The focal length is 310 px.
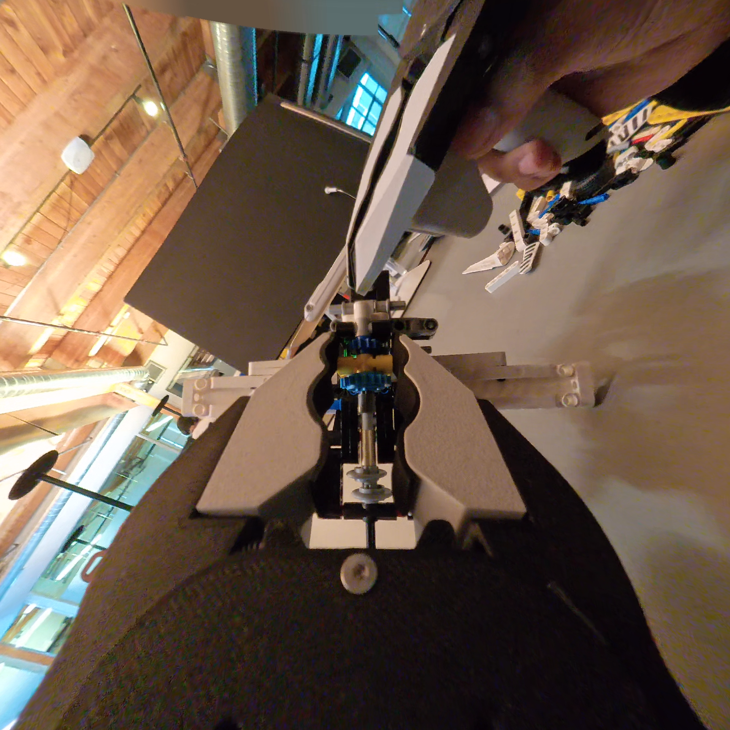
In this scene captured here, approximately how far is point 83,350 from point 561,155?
244.86 inches

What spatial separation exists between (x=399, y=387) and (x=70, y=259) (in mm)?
5023

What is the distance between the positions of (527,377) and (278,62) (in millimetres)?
6906

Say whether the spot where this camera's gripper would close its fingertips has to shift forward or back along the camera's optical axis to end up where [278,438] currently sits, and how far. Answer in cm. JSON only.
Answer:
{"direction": "back", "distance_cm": 7.3}

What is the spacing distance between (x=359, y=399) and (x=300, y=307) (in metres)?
0.379

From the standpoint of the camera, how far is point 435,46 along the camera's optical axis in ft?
0.415

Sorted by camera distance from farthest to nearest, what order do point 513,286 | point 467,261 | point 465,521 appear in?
point 467,261 → point 513,286 → point 465,521

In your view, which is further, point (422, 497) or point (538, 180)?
point (538, 180)

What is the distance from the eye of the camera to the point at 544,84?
0.122 metres

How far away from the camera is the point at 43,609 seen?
4969 millimetres

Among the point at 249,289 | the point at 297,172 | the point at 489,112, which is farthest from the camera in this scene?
the point at 297,172

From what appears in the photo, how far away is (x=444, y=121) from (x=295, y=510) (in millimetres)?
140

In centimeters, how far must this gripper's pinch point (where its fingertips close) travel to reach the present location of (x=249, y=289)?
40.3

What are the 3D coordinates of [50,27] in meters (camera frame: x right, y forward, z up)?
(-2.387, 2.323, 2.557)

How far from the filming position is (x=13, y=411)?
352.0 centimetres

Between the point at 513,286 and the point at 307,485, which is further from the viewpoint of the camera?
the point at 513,286

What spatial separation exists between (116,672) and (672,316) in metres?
0.226

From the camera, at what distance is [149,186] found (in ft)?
12.584

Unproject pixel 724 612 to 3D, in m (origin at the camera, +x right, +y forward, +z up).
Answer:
(0.110, 0.094, -0.076)

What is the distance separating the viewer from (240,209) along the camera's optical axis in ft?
1.703

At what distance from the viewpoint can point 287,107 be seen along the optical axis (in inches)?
21.81

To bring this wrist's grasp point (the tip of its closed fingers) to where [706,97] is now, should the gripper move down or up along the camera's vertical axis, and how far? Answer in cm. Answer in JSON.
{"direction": "up", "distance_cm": 11.1}

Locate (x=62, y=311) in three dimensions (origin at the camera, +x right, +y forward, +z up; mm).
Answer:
(-3547, 3587, 626)

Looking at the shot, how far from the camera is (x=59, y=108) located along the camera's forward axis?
8.309 feet

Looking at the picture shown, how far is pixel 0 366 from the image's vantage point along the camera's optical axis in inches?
133.98

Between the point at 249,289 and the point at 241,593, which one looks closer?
the point at 241,593

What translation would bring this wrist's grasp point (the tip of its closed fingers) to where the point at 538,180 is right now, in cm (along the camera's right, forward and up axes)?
(9.6, 1.6, 8.7)
